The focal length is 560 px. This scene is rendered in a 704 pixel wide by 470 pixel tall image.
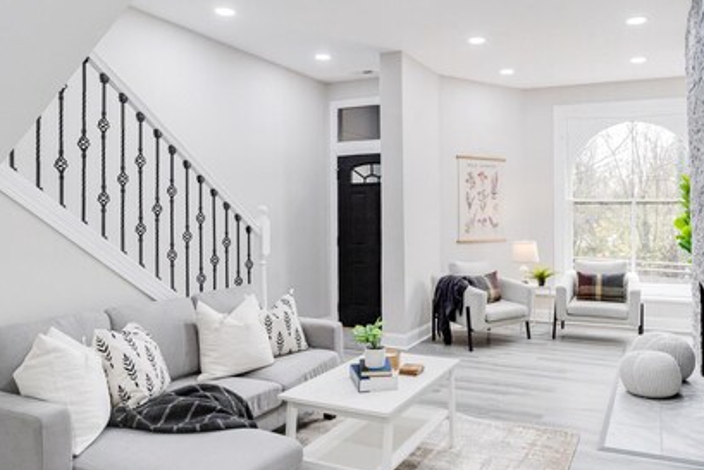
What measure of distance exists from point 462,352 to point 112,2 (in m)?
4.22

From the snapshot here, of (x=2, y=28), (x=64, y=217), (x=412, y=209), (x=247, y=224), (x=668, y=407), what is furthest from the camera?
(x=412, y=209)

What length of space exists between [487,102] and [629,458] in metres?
4.67

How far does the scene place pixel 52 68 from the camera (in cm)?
234

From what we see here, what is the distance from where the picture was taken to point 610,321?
5401mm

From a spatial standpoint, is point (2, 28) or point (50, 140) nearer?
point (2, 28)

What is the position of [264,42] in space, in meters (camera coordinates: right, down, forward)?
(-0.78, -1.76, 5.20)

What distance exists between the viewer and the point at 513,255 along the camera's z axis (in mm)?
6449

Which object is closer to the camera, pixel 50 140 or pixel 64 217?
pixel 64 217

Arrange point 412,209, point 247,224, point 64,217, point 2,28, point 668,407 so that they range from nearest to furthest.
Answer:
point 2,28, point 64,217, point 668,407, point 247,224, point 412,209

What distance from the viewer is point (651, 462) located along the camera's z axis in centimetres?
287

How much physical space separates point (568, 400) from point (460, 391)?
793mm

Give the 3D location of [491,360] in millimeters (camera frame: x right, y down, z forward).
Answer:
(1284, 1148, 5007)

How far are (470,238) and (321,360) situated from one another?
3.40m

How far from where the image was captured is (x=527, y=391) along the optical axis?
13.5 ft

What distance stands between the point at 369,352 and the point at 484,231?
13.7 ft

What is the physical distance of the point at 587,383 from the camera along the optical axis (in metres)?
4.25

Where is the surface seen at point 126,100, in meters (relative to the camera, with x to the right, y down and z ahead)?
(-1.33, -0.81, 3.56)

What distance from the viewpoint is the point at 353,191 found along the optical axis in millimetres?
6589

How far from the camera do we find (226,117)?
5.35m

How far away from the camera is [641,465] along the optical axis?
9.32ft

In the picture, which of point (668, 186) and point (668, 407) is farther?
point (668, 186)

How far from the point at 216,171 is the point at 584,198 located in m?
4.34
